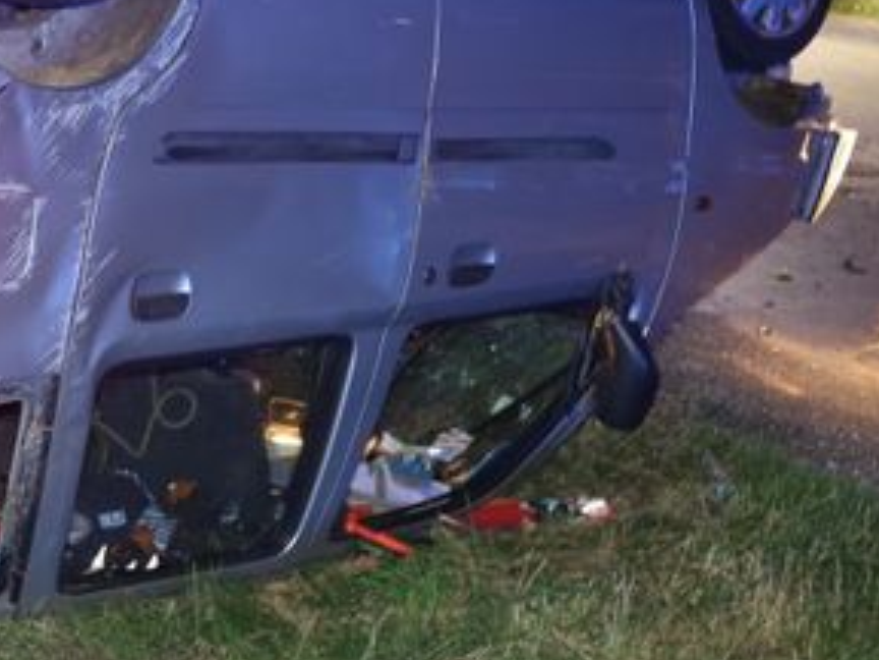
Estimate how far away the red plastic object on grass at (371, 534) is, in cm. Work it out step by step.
Edge pixels: (341, 516), (412, 555)
Actual size ≈ 17.6 cm
Apparent size = √((412 − 341)² + (555 − 516)²) = 81 px
Focal length ≈ 2420 px
Depth = focal length × actual size / apparent size = 2420 × 17.6 / 81 = 525.8 cm
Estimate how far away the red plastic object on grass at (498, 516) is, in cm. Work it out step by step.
Edge pixels: (458, 514), (537, 514)
Actual size ≈ 18.5 cm
Apparent size = 537 − 458 = 79 px
Depth = focal length × actual size / apparent size = 2420 × 18.5 / 79 = 566.7 cm
